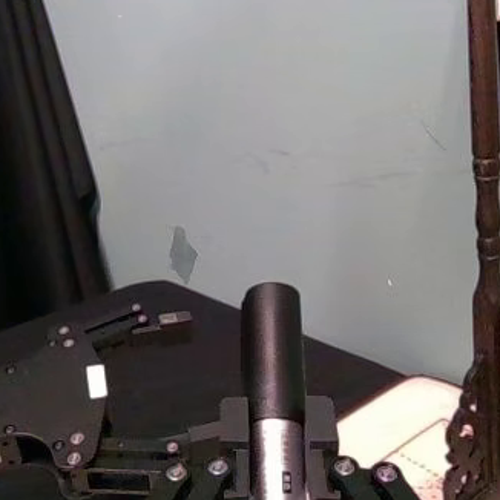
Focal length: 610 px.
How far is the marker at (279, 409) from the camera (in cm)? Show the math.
Actual size ≈ 1.4 cm
Opposite edges: (251, 411), (304, 409)
Size in pixels = sqrt((304 - 251)^2 + (411 - 409)^2) = 53 px
Depth = focal length * actual size / size in pixels = 610 * 1.4 / 53 = 16.1 cm
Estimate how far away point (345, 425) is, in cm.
44.2
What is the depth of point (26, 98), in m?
0.86
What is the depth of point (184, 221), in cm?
75.0
